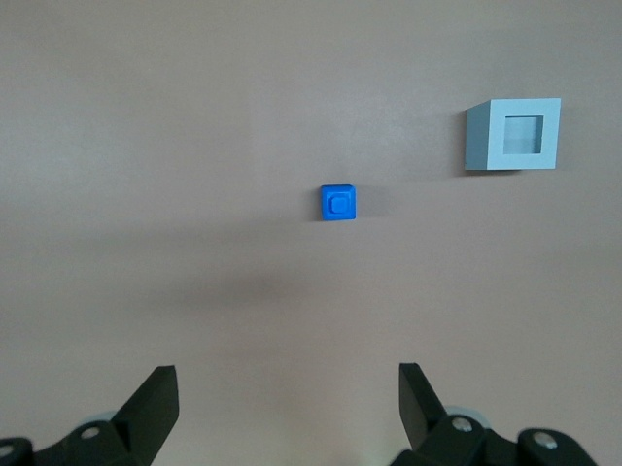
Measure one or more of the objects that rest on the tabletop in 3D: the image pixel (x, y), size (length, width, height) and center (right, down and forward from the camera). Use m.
light blue hollow cube: [502, 134], [0.099, 0.090, 0.079], [0.275, -0.136, 0.521] m
small blue block: [338, 202], [0.047, 0.044, 0.066], [0.038, -0.046, 0.549] m

